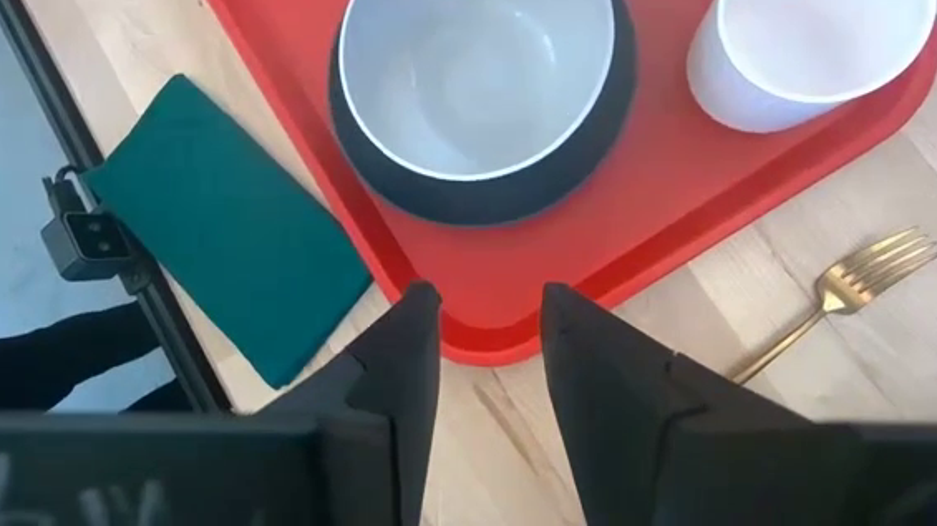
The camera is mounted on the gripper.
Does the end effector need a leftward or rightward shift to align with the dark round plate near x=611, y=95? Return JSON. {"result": "right"}
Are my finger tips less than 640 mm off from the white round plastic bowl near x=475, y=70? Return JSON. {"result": true}
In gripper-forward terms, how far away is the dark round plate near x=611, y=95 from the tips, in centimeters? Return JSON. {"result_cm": 22.3}
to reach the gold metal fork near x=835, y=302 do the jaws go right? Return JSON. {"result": true}
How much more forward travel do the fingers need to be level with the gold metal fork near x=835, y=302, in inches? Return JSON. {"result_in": 7.2}
